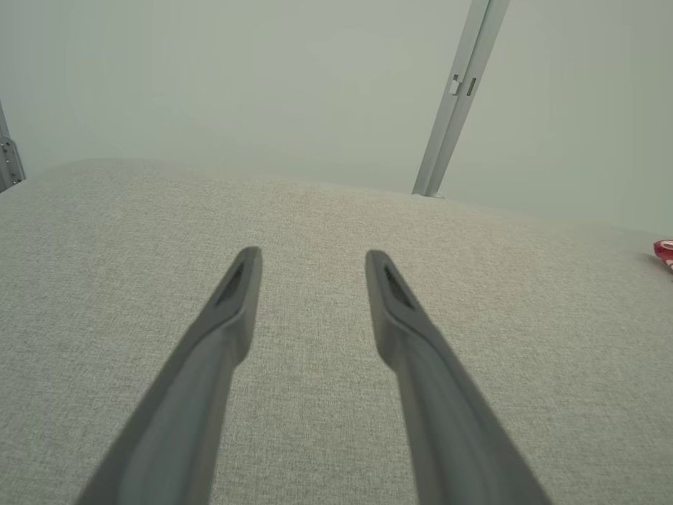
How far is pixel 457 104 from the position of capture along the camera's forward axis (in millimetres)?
731

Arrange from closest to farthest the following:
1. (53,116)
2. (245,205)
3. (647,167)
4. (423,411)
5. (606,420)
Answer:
(423,411)
(606,420)
(245,205)
(53,116)
(647,167)

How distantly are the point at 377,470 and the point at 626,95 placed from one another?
909mm

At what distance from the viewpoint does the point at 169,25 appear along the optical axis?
605 mm

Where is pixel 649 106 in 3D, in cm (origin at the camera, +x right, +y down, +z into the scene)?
(65.4, -30.6, 75.9)

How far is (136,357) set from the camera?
20.9 cm

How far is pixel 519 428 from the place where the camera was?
22.7 centimetres

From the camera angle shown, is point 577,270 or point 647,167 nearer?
point 577,270

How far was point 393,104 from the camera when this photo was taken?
28.30 inches

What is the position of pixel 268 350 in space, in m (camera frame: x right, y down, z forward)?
(-0.046, 0.065, 0.234)

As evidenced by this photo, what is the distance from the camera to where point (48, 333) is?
20.9cm

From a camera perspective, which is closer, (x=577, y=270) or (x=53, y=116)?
(x=577, y=270)

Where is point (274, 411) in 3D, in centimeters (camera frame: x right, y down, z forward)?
(-3.6, 9.3, 20.4)

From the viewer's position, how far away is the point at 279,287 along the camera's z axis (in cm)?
28.0

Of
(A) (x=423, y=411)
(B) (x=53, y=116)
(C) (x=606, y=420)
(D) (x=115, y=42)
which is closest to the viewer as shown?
(A) (x=423, y=411)

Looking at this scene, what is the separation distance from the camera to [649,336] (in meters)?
0.321

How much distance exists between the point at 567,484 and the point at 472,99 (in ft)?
2.298

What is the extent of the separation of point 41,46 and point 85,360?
2.483ft

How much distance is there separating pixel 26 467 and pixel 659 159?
3.781ft

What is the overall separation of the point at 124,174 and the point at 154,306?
9.90 inches

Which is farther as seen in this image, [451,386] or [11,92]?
[11,92]

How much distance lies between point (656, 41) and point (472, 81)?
14.07 inches

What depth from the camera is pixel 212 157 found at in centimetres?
75.0
